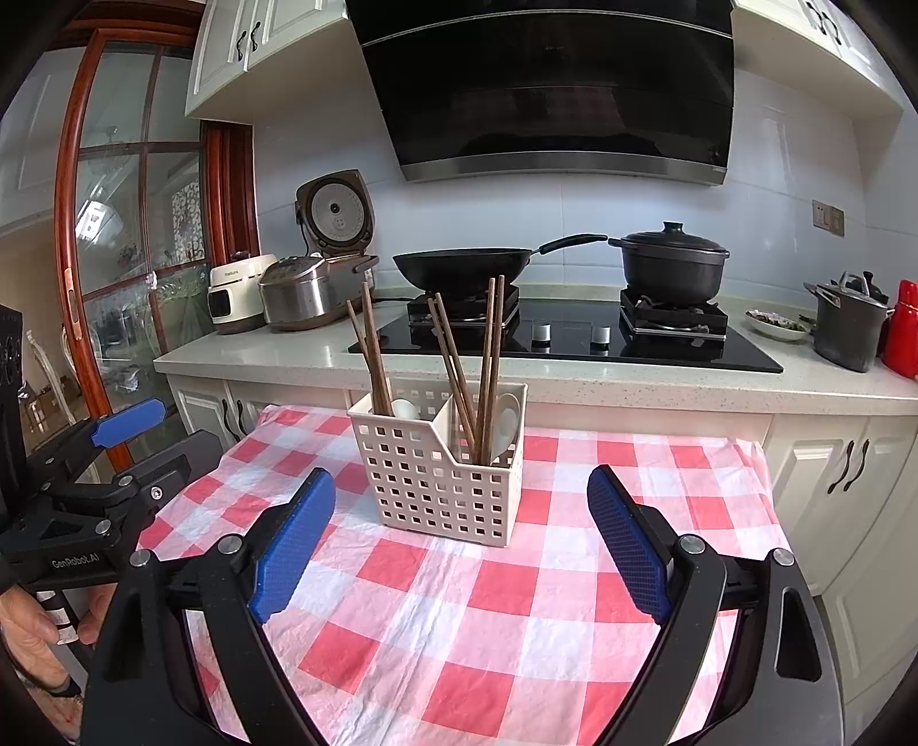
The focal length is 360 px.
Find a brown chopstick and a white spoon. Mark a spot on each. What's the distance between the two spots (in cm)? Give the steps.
Brown chopstick: at (438, 327), depth ~ 35.2 cm
White spoon: at (508, 405), depth ~ 34.0 cm
Gap in the image plane ~ 10.3 cm
Depth gap = 35.2 - 34.0 = 1.2 cm
Straight-line distance = sqrt(gap in the image plane**2 + depth gap**2) = sqrt(10.3**2 + 1.2**2) = 10.4 cm
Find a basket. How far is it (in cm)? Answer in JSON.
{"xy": [425, 480], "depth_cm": 31.4}
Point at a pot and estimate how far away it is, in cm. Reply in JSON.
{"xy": [671, 265], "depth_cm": 55.0}
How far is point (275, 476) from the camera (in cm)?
45.2
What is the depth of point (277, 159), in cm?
105.2
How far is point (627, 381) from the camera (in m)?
0.446
